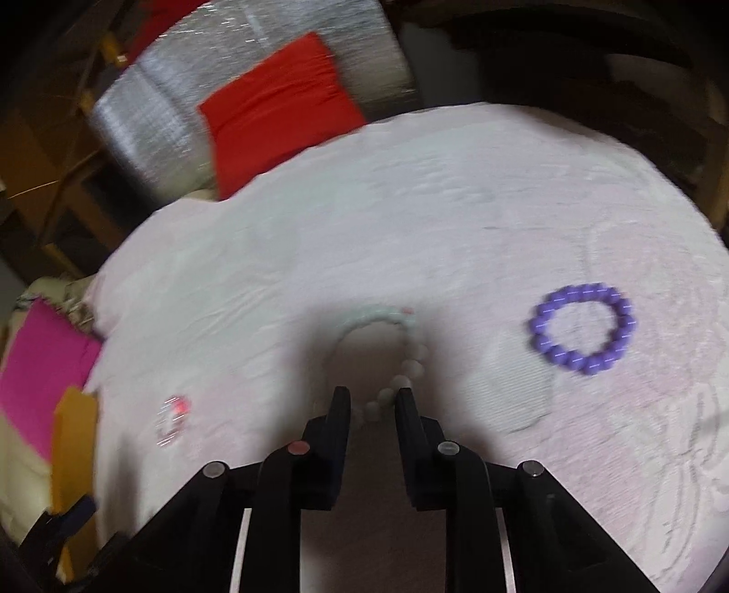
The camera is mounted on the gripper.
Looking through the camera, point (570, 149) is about 19.5cm away.
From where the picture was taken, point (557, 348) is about 11.4cm away.
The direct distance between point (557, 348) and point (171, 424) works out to 27.7cm.
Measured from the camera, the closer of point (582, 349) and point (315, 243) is point (582, 349).
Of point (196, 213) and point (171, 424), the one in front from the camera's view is point (171, 424).
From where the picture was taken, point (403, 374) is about 14.1cm away.
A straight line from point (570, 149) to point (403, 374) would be 28.8cm long.
